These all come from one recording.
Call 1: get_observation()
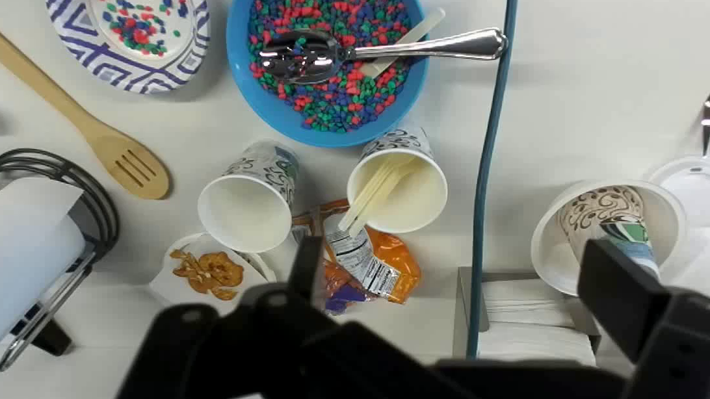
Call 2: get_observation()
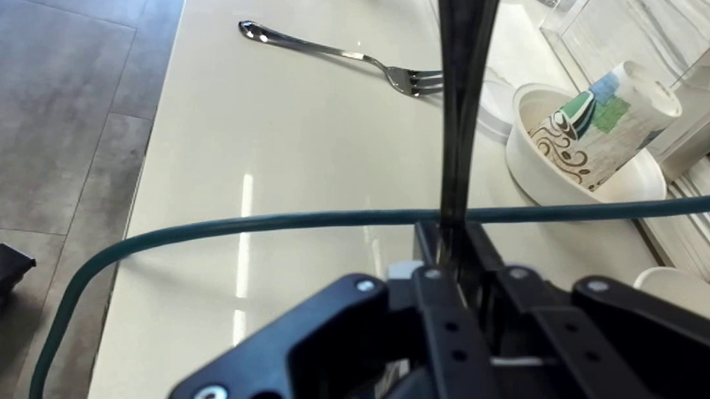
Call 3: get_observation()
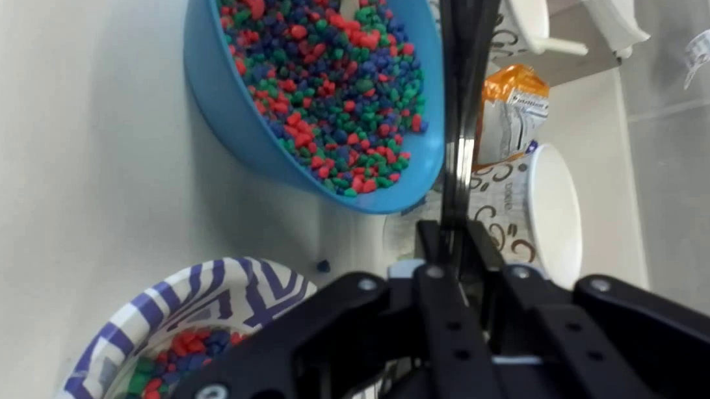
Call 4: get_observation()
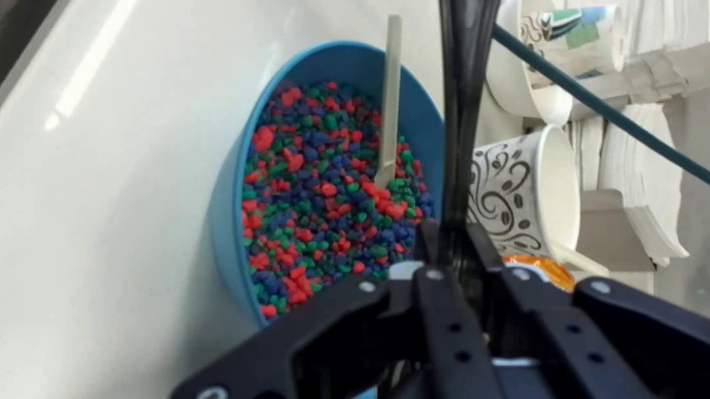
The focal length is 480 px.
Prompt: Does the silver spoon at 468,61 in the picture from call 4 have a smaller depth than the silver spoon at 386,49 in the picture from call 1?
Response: Yes.

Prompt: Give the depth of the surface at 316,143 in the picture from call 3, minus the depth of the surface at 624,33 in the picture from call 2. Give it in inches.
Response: -13.2 inches.

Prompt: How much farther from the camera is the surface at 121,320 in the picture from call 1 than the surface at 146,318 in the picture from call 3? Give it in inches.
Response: 22.0 inches.

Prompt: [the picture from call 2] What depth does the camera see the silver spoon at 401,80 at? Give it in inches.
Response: Roughly 18.5 inches.

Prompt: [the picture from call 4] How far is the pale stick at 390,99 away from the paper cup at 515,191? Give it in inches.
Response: Roughly 3.6 inches.

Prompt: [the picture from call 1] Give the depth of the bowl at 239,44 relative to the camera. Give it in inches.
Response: Roughly 17.0 inches.

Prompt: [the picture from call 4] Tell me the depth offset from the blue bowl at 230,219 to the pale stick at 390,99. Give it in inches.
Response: Roughly 3.1 inches.

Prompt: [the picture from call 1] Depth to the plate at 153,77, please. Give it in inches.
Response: Roughly 18.8 inches.

